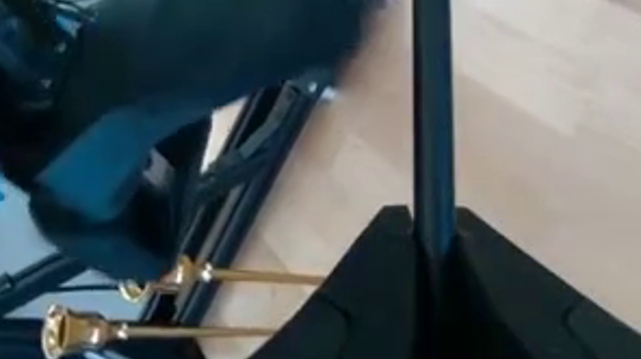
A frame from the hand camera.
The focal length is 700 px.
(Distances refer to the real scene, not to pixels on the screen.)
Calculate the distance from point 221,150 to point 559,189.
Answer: 36.7 cm
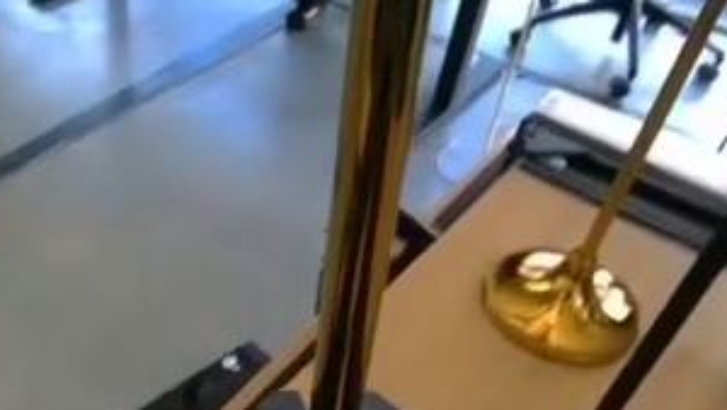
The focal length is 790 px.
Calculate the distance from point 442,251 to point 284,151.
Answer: 185.5 cm
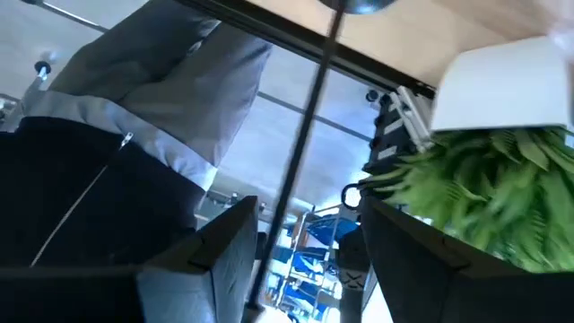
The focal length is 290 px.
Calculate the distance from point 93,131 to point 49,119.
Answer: 9.0 cm
